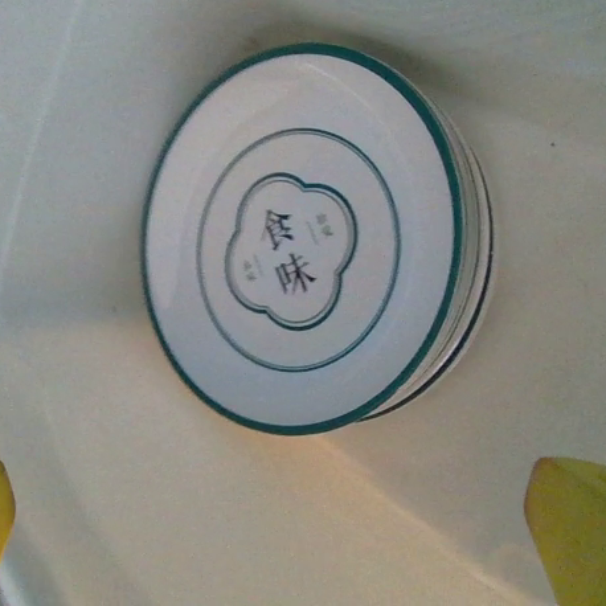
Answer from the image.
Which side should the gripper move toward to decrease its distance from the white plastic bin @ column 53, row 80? left
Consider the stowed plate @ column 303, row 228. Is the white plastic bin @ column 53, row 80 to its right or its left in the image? left
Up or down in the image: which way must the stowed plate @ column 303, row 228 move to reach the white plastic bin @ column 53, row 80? up
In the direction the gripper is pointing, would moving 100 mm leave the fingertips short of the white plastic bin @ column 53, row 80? yes
